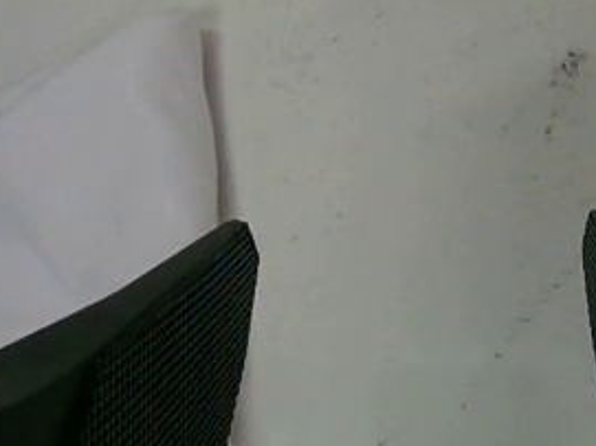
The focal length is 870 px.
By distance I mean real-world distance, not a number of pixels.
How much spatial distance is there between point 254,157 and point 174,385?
189mm

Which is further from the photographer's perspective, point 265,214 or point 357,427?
point 265,214

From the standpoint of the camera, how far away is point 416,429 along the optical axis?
23.8cm

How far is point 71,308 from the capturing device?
0.33 meters

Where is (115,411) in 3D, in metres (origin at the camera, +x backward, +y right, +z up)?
(-0.095, -0.018, -0.019)

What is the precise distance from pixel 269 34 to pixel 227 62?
2.2 cm

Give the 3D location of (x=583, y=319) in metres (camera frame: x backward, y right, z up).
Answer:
(-0.207, 0.070, -0.024)

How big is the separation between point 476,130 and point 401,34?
1.71 inches

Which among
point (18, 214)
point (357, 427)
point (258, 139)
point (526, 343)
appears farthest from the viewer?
point (18, 214)

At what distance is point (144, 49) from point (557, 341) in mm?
177

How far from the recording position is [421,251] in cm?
24.4

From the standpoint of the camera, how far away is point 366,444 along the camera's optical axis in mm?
250

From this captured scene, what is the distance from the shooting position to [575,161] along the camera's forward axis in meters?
0.21

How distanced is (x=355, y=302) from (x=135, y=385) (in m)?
0.16

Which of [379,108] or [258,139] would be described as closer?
[379,108]

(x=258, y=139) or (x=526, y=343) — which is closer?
(x=526, y=343)

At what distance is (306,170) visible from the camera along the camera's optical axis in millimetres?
279

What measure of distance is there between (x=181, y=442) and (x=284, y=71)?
0.634 feet

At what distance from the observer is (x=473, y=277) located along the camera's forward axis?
0.23 metres

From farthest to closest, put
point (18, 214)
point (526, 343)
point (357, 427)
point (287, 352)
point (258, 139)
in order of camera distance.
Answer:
point (18, 214)
point (258, 139)
point (287, 352)
point (357, 427)
point (526, 343)

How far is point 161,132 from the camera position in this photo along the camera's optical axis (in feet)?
0.99

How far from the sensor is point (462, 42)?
0.24m

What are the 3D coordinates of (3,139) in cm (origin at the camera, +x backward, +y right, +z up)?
(-35.4, -11.2, 3.3)
